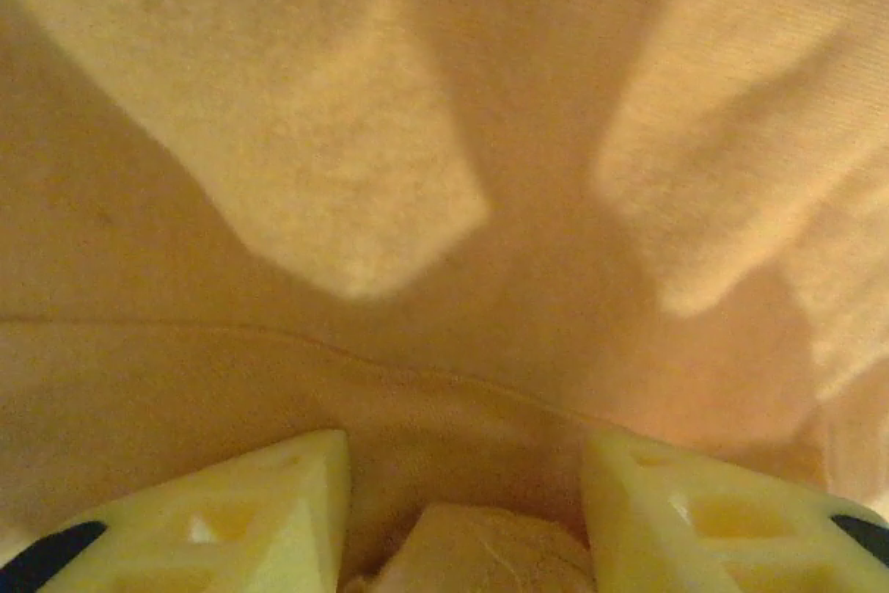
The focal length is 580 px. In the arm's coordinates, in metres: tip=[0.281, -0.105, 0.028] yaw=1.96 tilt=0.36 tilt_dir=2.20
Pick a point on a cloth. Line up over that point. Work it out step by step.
Cloth: at (572, 159)
Spot straight below the gripper: (462, 453)
Error right in the image ≈ 0.017 m
Error up in the image ≈ 0.047 m
Image right, in the arm's axes = (cos(yaw), sin(yaw)) = (cos(1.96), sin(1.96)) = (-0.379, 0.925)
Image up, in the arm's axes = (-sin(yaw), cos(yaw)) = (-0.925, -0.379)
Move = error right * image right + error up * image up = 0.017 * (-0.379, 0.925) + 0.047 * (-0.925, -0.379) = (-0.050, -0.002) m
New position = tip + move = (0.281, -0.105) + (-0.050, -0.002) = (0.231, -0.107) m
Length of the move = sqrt((-0.050)^2 + (-0.002)^2) = 0.050 m
Lined up before moving (within 0.02 m)? 0.050 >= 0.02, so no
